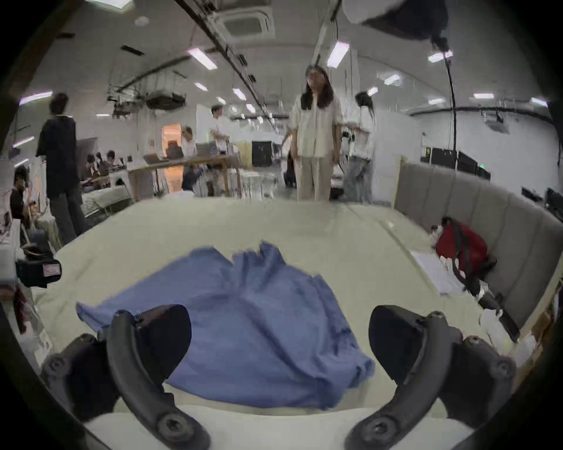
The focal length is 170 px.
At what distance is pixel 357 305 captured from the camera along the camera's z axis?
33.2 centimetres

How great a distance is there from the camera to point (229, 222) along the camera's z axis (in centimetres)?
73.0

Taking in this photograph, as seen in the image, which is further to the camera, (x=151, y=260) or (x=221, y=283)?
(x=151, y=260)

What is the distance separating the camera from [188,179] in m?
2.39

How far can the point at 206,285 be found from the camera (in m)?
0.37

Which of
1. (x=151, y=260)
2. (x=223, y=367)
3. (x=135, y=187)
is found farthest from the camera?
(x=135, y=187)

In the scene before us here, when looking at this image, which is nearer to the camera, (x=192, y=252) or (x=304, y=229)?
(x=192, y=252)

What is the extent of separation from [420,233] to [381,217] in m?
0.24

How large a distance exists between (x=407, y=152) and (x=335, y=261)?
10.422 feet

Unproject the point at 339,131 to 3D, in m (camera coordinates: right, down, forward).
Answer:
(0.504, -0.823, 1.261)

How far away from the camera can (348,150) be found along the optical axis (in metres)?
2.56

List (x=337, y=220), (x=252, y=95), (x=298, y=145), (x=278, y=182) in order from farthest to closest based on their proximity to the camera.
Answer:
(x=252, y=95), (x=278, y=182), (x=298, y=145), (x=337, y=220)

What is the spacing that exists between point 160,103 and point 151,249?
734.3 centimetres

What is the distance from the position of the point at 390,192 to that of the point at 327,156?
2.17 metres

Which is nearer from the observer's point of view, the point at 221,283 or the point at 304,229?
the point at 221,283

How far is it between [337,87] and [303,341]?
6559 millimetres

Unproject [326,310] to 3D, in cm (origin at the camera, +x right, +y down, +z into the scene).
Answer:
(8.9, 16.9, 29.5)

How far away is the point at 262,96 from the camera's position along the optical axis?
250.09 inches

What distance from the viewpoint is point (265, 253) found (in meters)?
0.49

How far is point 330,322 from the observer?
0.27 metres

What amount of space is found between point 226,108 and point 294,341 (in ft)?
29.29

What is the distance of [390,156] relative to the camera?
2.44 m

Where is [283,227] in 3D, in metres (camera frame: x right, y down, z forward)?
(0.006, 0.010, 0.702)
